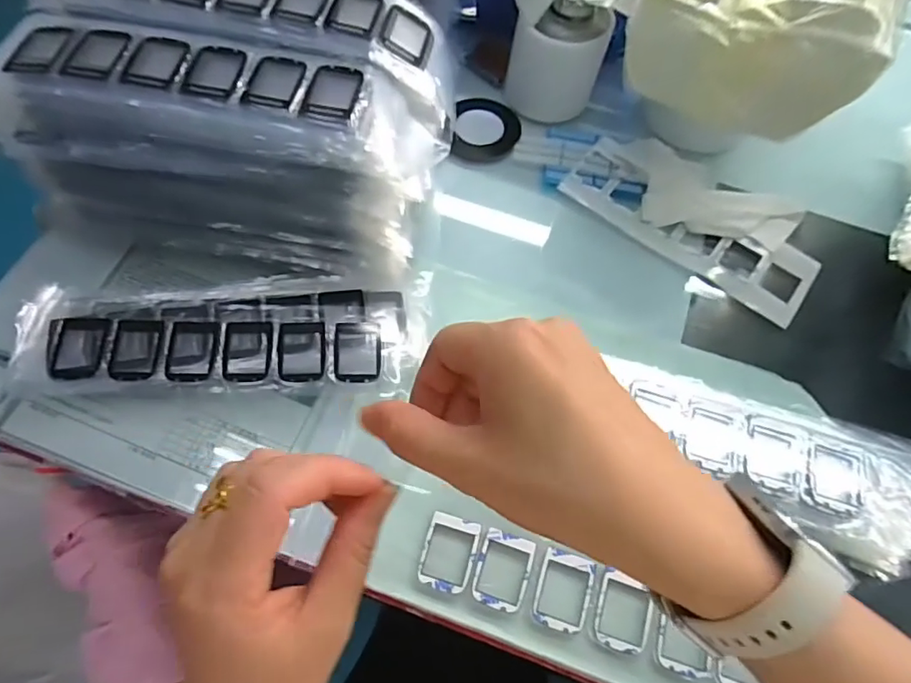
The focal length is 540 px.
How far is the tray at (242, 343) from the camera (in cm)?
41.5
